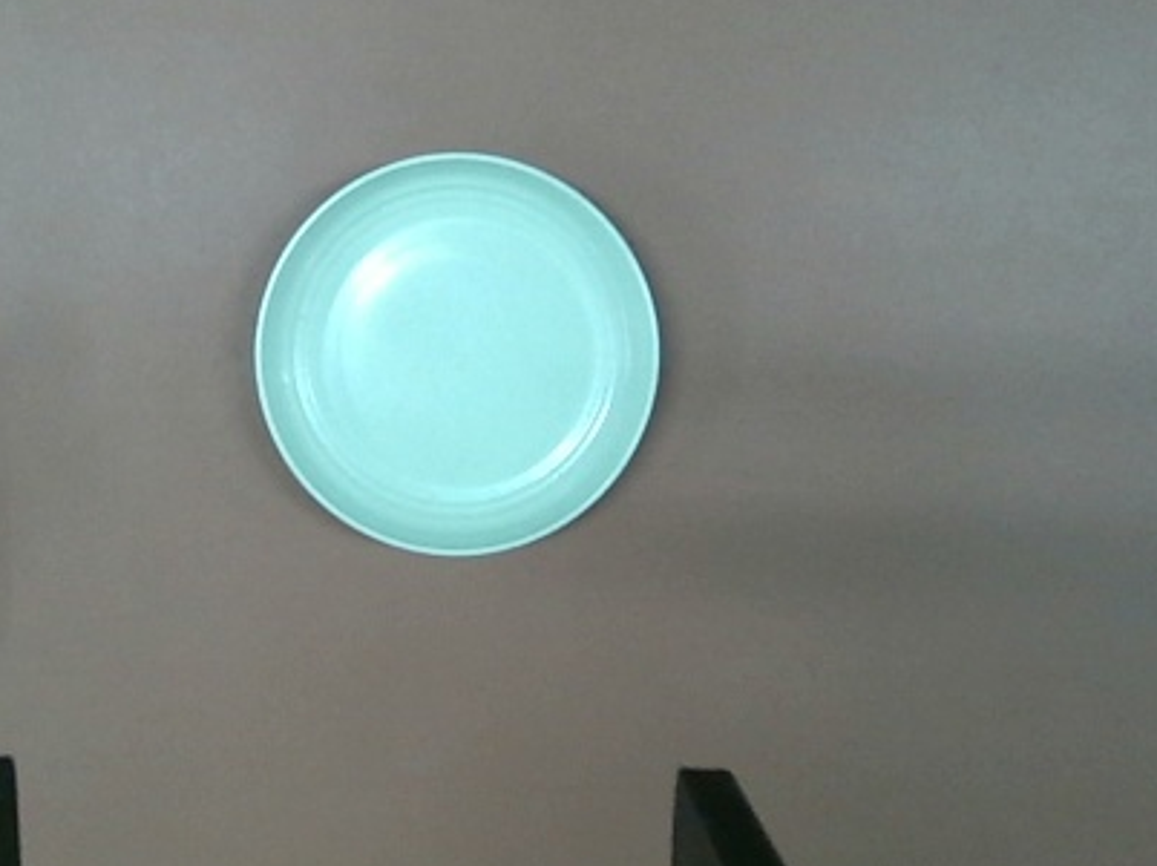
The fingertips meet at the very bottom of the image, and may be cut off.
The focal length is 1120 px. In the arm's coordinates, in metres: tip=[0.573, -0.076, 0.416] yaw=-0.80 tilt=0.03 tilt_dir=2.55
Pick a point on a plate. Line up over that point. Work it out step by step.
Plate: at (456, 332)
Where the gripper would land: (426, 453)
Offset right in the picture ≈ 0.016 m
Offset up in the picture ≈ 0.062 m
Picture right, in the arm's axes = (cos(yaw), sin(yaw)) = (cos(-0.80), sin(-0.80)) = (0.697, -0.717)
Picture up, in the arm's axes = (-sin(yaw), cos(yaw)) = (0.717, 0.697)
Move = offset right × picture right + offset up × picture up = 0.016 × (0.697, -0.717) + 0.062 × (0.717, 0.697) = (0.056, 0.032) m
Goal = tip + move = (0.573, -0.076) + (0.056, 0.032) = (0.629, -0.044) m
Distance to move = √(0.056² + 0.032²) = 0.064 m
Lined up to begin with (within 0.02 m)? 0.064 ≥ 0.02, so no
